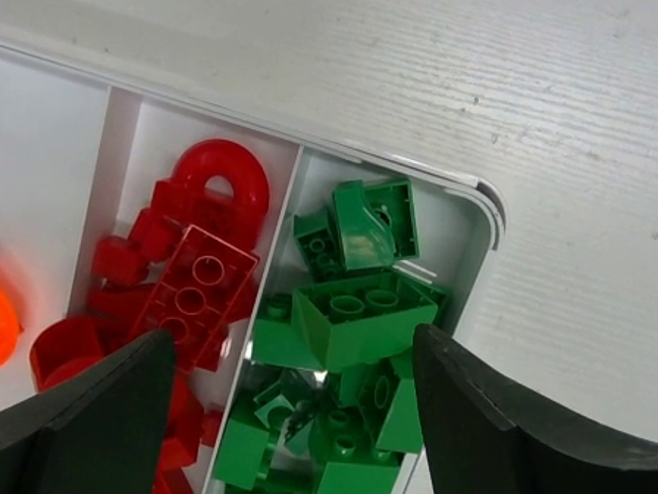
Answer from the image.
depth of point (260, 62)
roughly 258 mm
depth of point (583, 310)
roughly 271 mm
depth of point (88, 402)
roughly 93 mm
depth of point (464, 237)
roughly 256 mm
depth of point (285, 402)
roughly 244 mm
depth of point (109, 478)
roughly 100 mm
